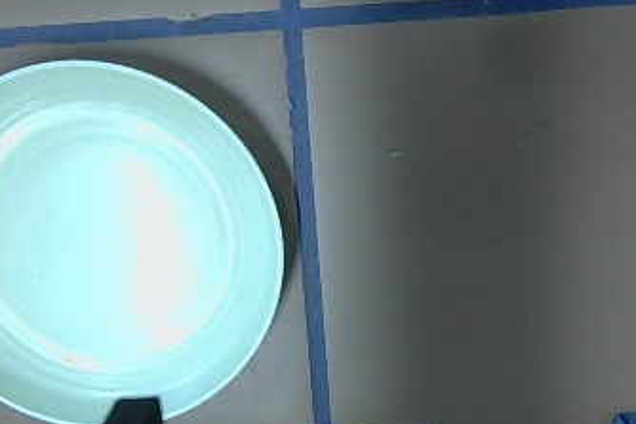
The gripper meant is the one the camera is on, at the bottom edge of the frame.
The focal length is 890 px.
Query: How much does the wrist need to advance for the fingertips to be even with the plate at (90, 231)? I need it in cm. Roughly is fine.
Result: 31
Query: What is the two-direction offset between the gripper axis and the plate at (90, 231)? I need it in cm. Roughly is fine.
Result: left 16, down 4
